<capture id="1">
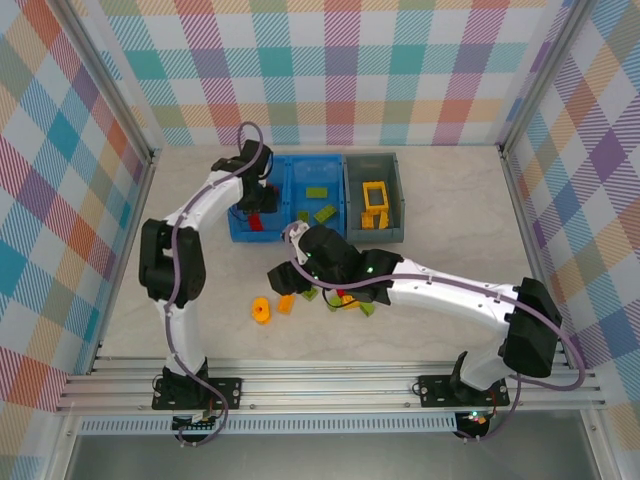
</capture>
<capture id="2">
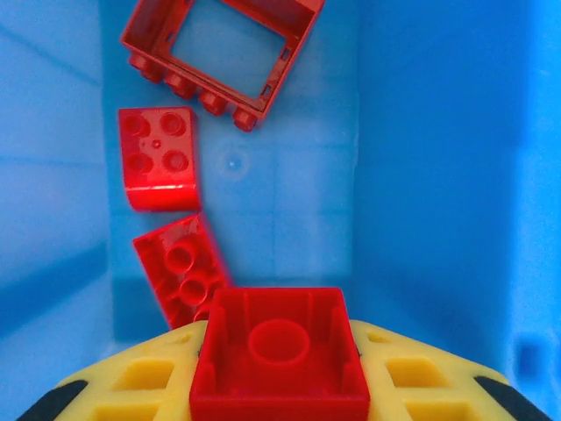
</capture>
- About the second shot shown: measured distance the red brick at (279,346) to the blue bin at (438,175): 3 inches
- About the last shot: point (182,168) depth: 6 inches
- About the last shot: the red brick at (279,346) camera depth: 3 inches
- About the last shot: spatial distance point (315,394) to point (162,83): 6 inches
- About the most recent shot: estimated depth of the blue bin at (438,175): 4 inches
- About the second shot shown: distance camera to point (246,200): 7 inches
